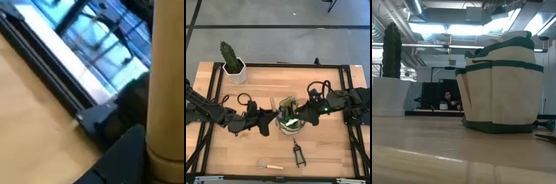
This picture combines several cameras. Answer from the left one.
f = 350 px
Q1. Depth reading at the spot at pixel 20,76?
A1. about 679 mm

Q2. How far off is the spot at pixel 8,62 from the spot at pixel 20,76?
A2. about 38 mm

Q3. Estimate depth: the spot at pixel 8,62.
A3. about 686 mm

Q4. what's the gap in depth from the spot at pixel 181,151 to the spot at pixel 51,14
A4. about 3015 mm

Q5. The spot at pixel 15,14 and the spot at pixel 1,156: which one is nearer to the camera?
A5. the spot at pixel 1,156

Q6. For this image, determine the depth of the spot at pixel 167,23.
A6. about 71 mm

